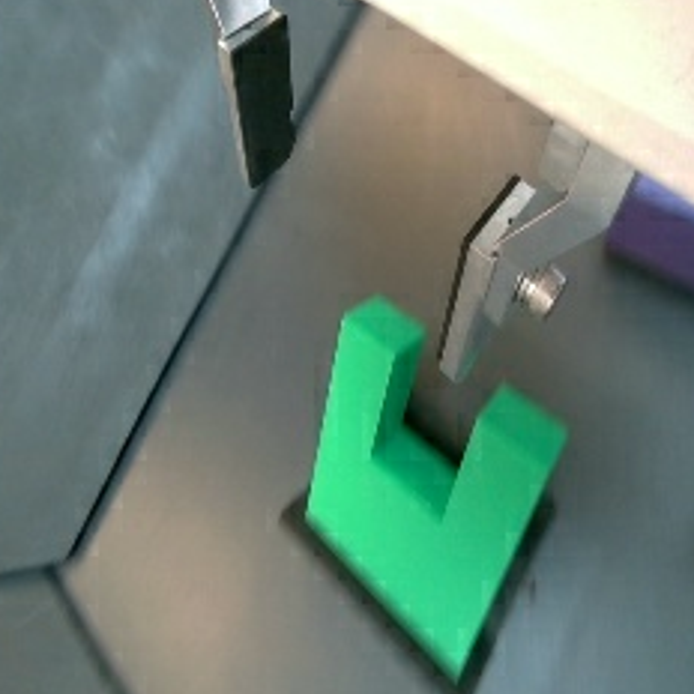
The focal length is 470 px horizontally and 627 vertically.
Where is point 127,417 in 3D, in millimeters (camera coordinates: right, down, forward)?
(-169, 40, 351)

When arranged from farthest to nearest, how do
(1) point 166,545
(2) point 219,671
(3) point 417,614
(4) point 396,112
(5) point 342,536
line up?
1. (4) point 396,112
2. (1) point 166,545
3. (2) point 219,671
4. (5) point 342,536
5. (3) point 417,614

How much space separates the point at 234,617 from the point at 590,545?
0.701 feet

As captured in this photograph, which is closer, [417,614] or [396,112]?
[417,614]

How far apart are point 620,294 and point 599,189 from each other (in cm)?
21.1

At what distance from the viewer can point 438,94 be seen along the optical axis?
34.3 centimetres

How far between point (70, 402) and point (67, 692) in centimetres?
14.8

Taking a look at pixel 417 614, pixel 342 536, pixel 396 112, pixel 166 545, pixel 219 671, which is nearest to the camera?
pixel 417 614

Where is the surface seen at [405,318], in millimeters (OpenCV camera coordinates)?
(29, -11, 232)

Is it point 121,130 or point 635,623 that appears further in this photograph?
point 121,130

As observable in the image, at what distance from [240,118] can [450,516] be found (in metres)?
0.149

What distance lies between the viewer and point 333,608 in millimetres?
282

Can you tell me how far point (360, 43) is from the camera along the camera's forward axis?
0.378 metres

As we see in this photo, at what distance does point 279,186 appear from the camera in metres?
0.371

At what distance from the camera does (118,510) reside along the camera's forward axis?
13.77 inches

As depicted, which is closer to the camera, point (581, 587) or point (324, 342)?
point (581, 587)

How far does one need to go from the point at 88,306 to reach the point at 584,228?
0.340m

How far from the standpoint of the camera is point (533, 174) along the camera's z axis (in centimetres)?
30.4

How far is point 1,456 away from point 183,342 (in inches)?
5.58

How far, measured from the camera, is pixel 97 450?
0.346 m

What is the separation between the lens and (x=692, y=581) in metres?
0.230

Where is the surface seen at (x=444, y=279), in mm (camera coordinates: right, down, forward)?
(64, -33, 308)

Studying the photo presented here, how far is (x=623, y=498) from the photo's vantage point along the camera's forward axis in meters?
0.248
